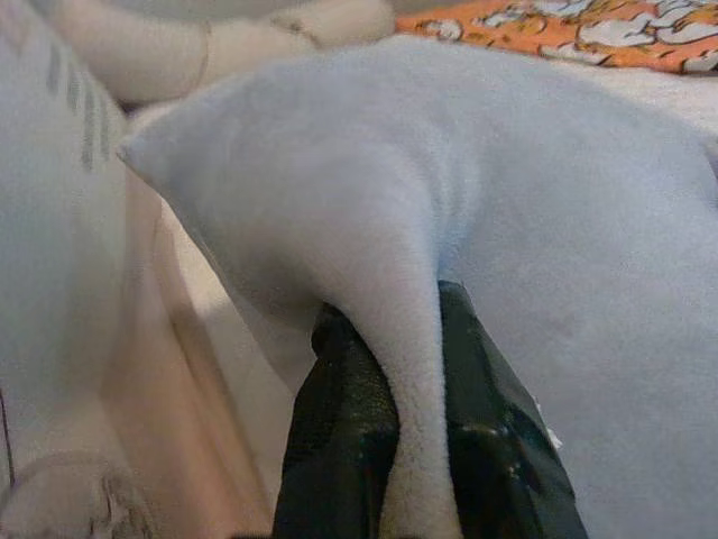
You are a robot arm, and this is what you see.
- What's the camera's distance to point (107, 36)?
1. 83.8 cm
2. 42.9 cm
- 1. 83.8 cm
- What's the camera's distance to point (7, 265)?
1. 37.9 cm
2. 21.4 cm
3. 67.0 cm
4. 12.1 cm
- 2. 21.4 cm
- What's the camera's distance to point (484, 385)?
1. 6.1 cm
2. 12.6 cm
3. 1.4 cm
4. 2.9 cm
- 1. 6.1 cm
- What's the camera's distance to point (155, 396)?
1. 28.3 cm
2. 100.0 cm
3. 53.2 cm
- 1. 28.3 cm
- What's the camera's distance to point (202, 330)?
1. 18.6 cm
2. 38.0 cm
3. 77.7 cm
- 2. 38.0 cm
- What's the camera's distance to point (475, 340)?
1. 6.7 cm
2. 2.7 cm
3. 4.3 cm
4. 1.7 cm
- 1. 6.7 cm
